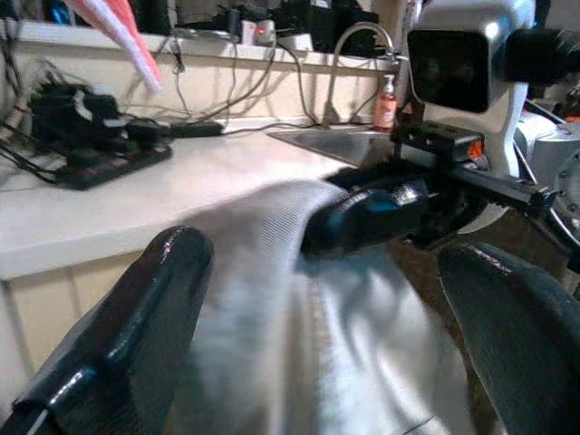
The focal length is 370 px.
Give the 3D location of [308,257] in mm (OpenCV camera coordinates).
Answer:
(6, 15, 137)

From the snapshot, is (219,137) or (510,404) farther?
(219,137)

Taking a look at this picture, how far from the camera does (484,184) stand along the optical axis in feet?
0.524

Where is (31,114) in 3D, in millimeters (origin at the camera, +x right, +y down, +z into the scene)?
(-425, -166, 595)

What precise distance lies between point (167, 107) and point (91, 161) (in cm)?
34.4

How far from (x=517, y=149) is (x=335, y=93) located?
85.0 centimetres

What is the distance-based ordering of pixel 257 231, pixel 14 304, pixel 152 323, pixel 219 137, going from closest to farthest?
1. pixel 152 323
2. pixel 257 231
3. pixel 14 304
4. pixel 219 137

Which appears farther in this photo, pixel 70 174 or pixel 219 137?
pixel 219 137

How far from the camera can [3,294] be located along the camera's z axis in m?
0.383

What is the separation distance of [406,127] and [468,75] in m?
0.035

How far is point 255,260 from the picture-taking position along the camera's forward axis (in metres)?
0.126

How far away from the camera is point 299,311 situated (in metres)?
0.128

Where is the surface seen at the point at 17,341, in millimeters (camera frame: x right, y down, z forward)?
(-283, 128, 377)

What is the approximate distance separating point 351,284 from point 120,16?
0.268 meters

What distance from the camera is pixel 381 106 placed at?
39.77 inches

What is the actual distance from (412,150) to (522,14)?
6.8 cm

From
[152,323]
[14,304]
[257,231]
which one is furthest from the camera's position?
[14,304]

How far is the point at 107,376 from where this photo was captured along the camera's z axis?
56 millimetres

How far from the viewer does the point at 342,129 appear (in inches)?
36.39

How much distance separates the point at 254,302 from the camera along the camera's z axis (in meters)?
0.123

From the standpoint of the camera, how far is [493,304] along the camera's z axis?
79mm

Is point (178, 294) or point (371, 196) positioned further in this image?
point (371, 196)

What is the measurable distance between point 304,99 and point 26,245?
738 mm
